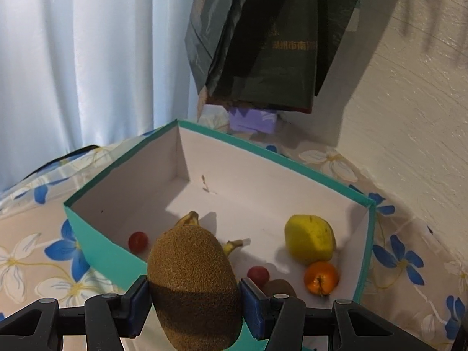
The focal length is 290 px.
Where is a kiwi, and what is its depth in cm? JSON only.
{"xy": [195, 291], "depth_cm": 12.4}
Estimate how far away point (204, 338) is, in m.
0.12
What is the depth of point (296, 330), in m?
0.08
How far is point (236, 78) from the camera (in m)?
0.36
